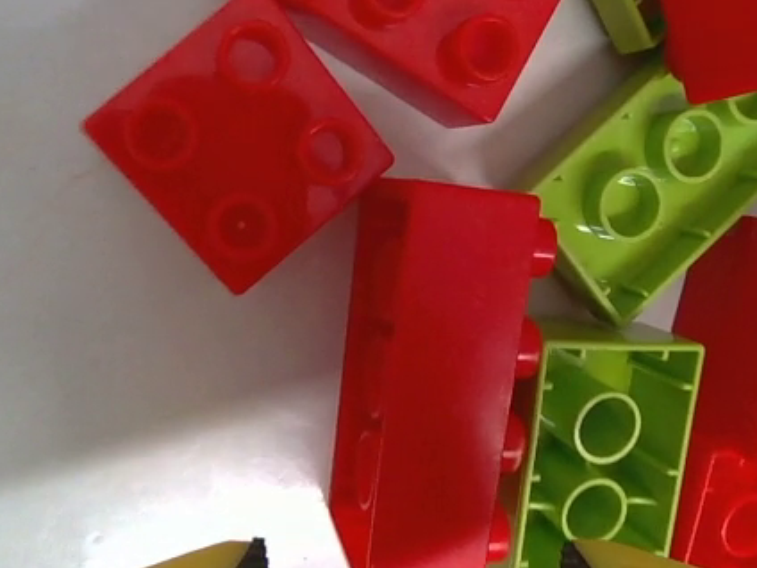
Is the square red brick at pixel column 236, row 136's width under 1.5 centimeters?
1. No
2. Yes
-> 1. No
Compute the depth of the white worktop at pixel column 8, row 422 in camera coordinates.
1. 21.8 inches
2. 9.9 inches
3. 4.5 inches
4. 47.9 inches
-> 3. 4.5 inches
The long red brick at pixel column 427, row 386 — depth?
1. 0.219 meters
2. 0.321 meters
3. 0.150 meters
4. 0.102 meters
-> 4. 0.102 meters
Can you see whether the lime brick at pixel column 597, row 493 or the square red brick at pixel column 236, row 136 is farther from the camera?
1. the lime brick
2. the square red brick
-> 1. the lime brick
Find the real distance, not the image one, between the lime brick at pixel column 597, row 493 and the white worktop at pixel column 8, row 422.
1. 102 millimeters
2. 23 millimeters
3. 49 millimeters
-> 1. 102 millimeters
